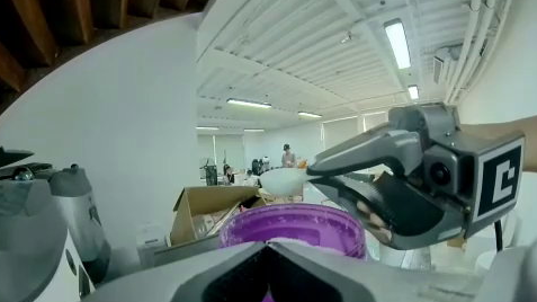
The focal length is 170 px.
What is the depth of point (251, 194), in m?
1.167
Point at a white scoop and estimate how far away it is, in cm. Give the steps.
Location: (283, 181)
Endpoints: (260, 181), (305, 181)
Size in the image = 305 - 260 = 45 px
True size: about 4.7 cm
Distance = focal length * true size / size in the image = 170 * 4.7 / 45 = 17.8 cm
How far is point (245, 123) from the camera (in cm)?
474.9
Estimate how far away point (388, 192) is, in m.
0.128
